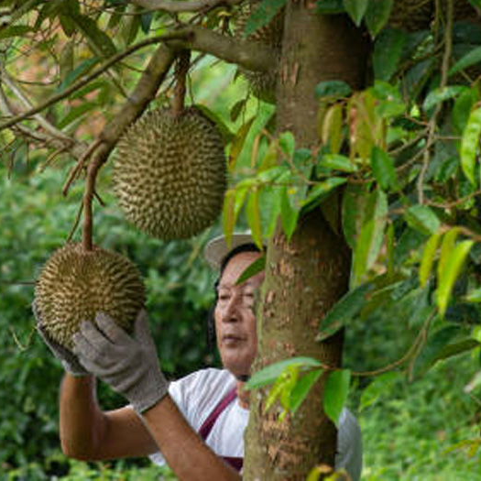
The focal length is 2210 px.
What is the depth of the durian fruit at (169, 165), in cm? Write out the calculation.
Opposite edges: (169, 106), (169, 240)
Real size ≈ 21.8 cm
Apparent size = 240 - 106 = 134 px
Distance from the camera = focal length * real size / apparent size = 2210 * 21.8 / 134 = 359.5 cm
